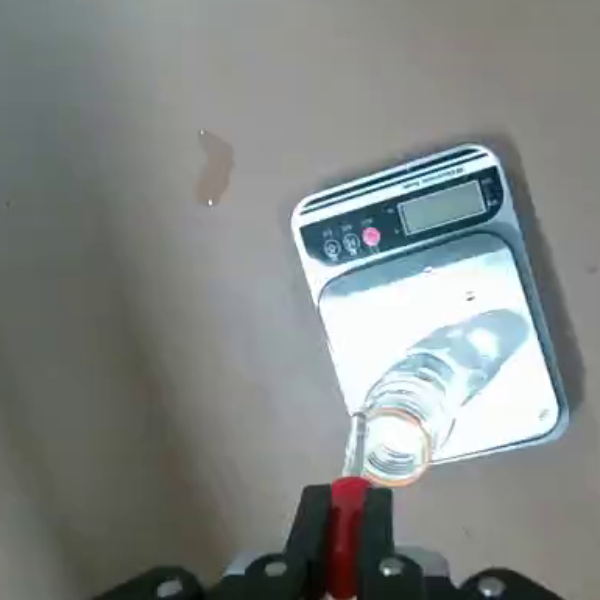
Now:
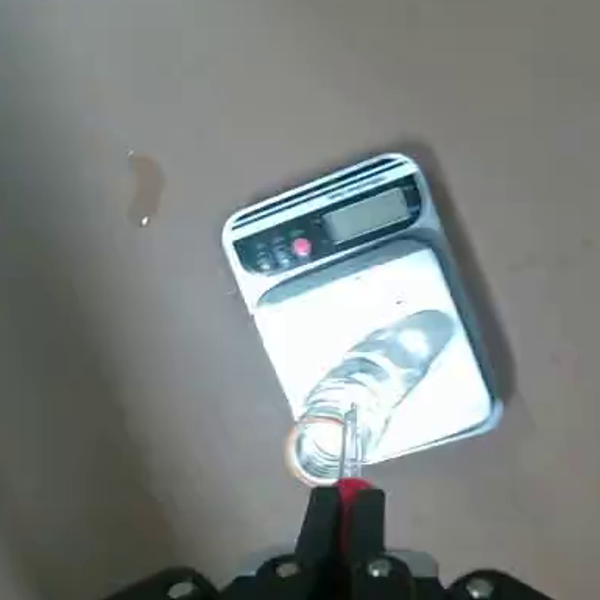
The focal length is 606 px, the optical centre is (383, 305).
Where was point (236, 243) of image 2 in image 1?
[303, 229]
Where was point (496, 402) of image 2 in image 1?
[563, 410]
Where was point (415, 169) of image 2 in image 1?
[495, 161]
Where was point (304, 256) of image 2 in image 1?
[373, 246]
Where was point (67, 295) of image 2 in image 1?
[128, 273]
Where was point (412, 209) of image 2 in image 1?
[489, 203]
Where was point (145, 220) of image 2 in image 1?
[211, 202]
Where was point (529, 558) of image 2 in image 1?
[585, 577]
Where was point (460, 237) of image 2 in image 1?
[536, 236]
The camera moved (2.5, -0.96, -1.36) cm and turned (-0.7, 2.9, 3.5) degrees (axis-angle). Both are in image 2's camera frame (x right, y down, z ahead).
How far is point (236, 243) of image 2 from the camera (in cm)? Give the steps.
Same point in image 1: (303, 229)
Lens distortion: small
Without the rotation = (303, 229) rotated by (0.7, -2.9, -3.5) degrees = (267, 227)
Parallax in x = 267 - 236 = 31 px
Pixels from centre = 267 - 383 = -116 px
Depth = (focal length * move right - pixels from centre * move ahead) / parallax = (606 * 2.5 - (-116) * (-1.36)) / 31 = (1515 - 157.76) / 31 = 1357.24 / 31 = 43.8 cm
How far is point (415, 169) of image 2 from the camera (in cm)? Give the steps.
Same point in image 1: (495, 161)
Lens distortion: small
Without the rotation = (495, 161) rotated by (0.7, -2.9, -3.5) degrees = (455, 149)
Parallax in x = 455 - 415 = 40 px
Pixels from centre = 455 - 383 = 72 px
Depth = (focal length * move right - pixels from centre * move ahead) / parallax = (606 * 2.5 - 72 * (-1.36)) / 40 = (1515 - (-97.92)) / 40 = 1612.92 / 40 = 40.3 cm
